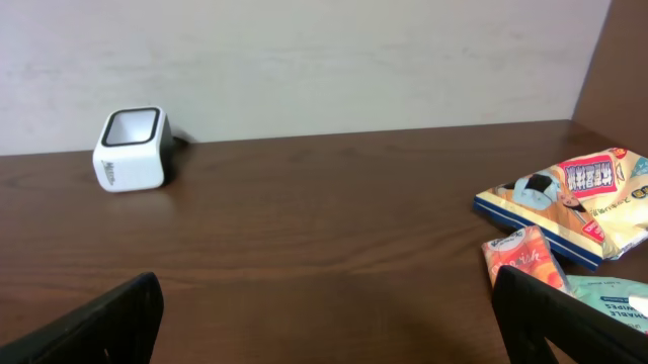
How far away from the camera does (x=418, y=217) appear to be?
1.295 ft

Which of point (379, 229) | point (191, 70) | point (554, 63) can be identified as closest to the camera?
point (379, 229)

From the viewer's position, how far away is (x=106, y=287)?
317 millimetres

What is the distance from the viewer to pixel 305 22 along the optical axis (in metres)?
0.509

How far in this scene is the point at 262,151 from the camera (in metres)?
0.560

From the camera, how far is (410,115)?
0.602m

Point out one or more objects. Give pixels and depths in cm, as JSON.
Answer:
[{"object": "scanner", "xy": [133, 150], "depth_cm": 43.4}, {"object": "snack bag", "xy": [567, 197], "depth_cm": 32.1}]

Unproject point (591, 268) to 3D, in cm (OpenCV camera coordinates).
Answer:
(23.7, 7.7, 28.4)

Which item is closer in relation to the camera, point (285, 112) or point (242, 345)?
point (242, 345)

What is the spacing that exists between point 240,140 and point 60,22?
310mm

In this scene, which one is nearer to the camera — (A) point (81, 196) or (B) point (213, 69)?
(A) point (81, 196)

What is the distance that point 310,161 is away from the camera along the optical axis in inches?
20.67

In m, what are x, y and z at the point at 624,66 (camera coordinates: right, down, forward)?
(0.489, -0.185, 0.526)

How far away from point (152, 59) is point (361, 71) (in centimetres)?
33.7

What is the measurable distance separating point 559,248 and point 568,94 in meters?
0.445

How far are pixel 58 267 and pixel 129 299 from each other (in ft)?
1.168

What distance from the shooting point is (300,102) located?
1.875ft

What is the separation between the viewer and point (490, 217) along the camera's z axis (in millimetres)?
389
